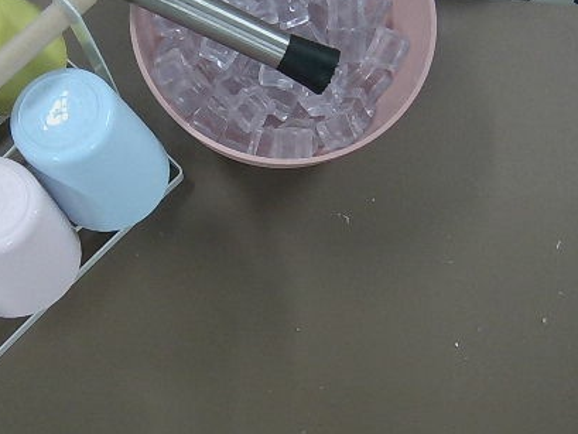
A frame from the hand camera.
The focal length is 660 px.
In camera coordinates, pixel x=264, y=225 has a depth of 496 millimetres.
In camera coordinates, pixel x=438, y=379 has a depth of 484 millimetres.
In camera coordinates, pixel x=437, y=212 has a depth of 509 millimetres.
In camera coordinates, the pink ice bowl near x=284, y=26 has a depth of 462 millimetres.
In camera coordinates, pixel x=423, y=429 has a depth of 476 millimetres.
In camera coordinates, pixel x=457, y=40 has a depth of 539 millimetres.
